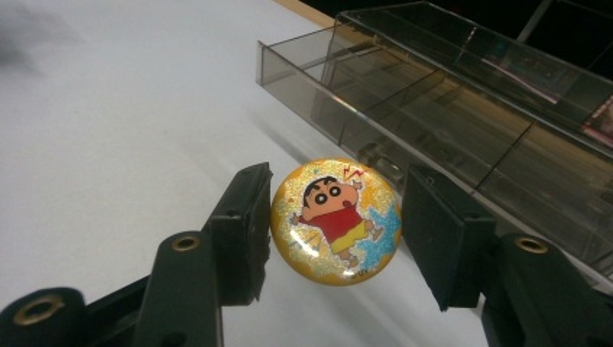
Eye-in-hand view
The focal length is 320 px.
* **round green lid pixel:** no round green lid in this image
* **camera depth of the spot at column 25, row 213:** 19.1 cm
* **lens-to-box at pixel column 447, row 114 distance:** 20.9 cm
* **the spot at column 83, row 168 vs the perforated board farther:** not in frame
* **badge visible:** YES
